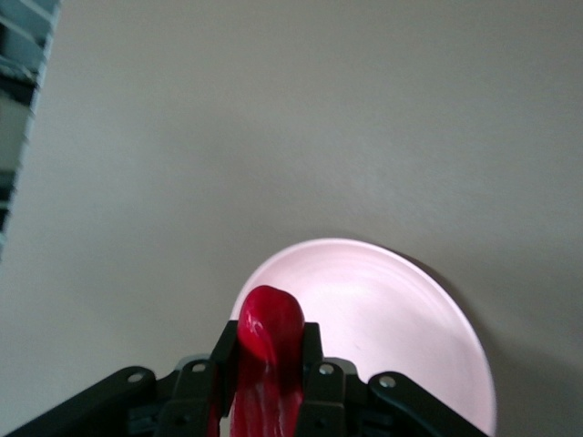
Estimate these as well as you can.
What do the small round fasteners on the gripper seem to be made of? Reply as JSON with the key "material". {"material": "metal"}
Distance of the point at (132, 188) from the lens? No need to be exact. roughly 40 centimetres
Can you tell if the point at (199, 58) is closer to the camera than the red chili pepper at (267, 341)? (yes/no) no
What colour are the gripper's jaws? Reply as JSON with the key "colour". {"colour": "black"}
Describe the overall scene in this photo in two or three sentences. A black gripper at the bottom of the view holds a glossy red object with a rounded tip. Behind it, a round, pale pink dish rests on a plain grey surface. The edge of the surface and a dim, blurry background show at the top left.
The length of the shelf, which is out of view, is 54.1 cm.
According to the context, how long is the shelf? 54.1 cm
